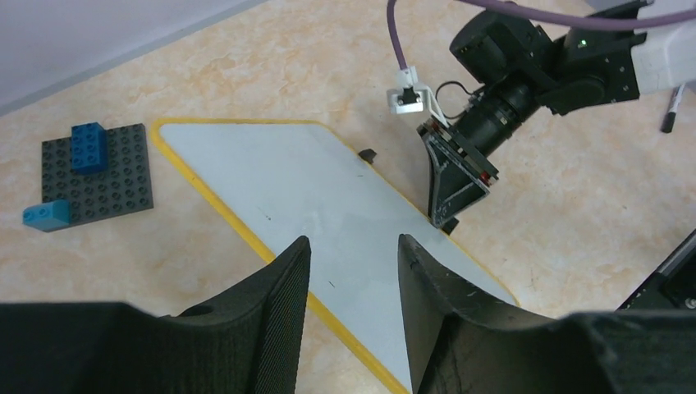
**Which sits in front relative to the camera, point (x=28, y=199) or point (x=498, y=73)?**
It's point (x=498, y=73).

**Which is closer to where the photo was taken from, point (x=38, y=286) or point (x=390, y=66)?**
Looks like point (x=38, y=286).

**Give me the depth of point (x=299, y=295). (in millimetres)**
Estimated at 117 mm.

